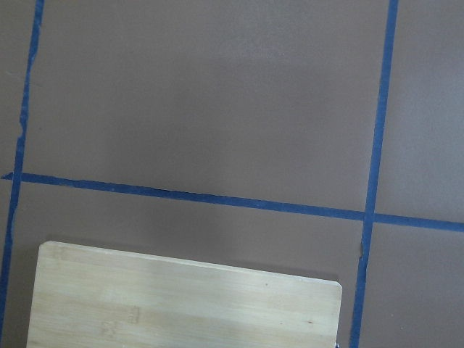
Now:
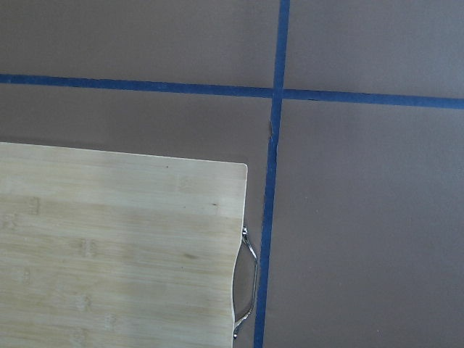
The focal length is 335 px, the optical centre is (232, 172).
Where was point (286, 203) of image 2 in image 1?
[374, 320]
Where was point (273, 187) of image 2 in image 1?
[363, 304]
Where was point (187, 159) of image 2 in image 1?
[284, 276]
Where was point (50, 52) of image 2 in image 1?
[156, 167]
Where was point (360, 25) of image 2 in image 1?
[446, 159]
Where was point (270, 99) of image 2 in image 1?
[362, 222]
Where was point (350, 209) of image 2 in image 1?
[434, 328]
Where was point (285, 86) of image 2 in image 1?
[376, 211]
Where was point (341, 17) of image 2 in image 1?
[429, 151]
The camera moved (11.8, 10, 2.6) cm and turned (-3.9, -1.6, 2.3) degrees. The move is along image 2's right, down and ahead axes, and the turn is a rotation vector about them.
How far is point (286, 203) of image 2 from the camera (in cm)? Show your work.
Match in image 1: (374, 320)
Lens distortion: small
With the camera's turn undone = (374, 320) rotated by (3.9, 1.6, -2.3) degrees = (387, 289)
Shift in x = 387 − 286 = 101 px
Pixels from centre = 387 − 232 = 155 px
Depth = (focal length × move right − pixels from centre × move ahead) ÷ shift = (335 × 11.8 − 155 × 2.6) ÷ 101 = (3953 − 403) ÷ 101 = 3550 ÷ 101 = 35.1 cm
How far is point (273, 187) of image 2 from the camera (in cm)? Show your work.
Match in image 1: (363, 304)
Lens distortion: small
With the camera's turn undone = (363, 304) rotated by (3.9, 1.6, -2.3) degrees = (375, 274)
Shift in x = 375 − 273 = 102 px
Pixels from centre = 375 − 232 = 143 px
Depth = (focal length × move right − pixels from centre × move ahead) ÷ shift = (335 × 11.8 − 143 × 2.6) ÷ 102 = (3953 − 371.8) ÷ 102 = 3581.2 ÷ 102 = 35.1 cm
